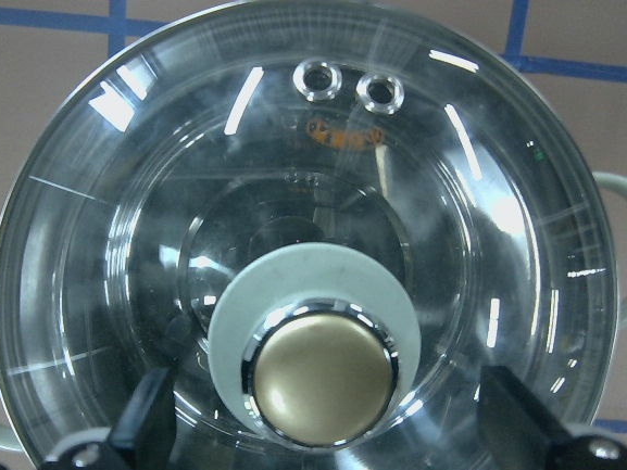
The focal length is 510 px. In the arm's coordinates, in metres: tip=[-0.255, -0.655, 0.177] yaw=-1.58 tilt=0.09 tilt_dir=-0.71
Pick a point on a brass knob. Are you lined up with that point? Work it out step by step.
Brass knob: at (321, 380)
Spot straight below the gripper: (324, 382)
Gap right in the picture ≈ -0.003 m
Gap up in the picture ≈ 0.008 m
Picture right, in the arm's axes = (cos(yaw), sin(yaw)) = (cos(-1.58), sin(-1.58)) = (-0.009, -1.000)
Picture up, in the arm's axes = (-sin(yaw), cos(yaw)) = (1.000, -0.009)
Move = gap right * picture right + gap up * picture up = -0.003 * (-0.009, -1.000) + 0.008 * (1.000, -0.009) = (0.008, 0.003) m
Target = tip + move = (-0.255, -0.655) + (0.008, 0.003) = (-0.247, -0.652) m
Distance to move = sqrt(0.008^2 + 0.003^2) = 0.009 m
Lined up (within 0.02 m)? 0.009 < 0.02, so yes
